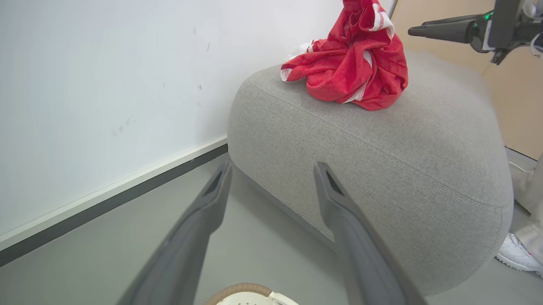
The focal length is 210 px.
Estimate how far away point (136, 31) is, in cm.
36.1
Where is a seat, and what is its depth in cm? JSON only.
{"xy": [381, 169], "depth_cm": 31.5}
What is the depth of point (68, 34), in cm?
29.5
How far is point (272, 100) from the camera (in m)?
0.400
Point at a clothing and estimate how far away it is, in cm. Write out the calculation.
Position in the image: (352, 67)
Endpoints: (327, 37), (395, 100)
Size in the image = √((395 - 327)² + (100 - 37)²) = 93 px
Actual size ≈ 15.6 cm
Depth = focal length · actual size / size in the image = 210 · 15.6 / 93 = 35.2 cm
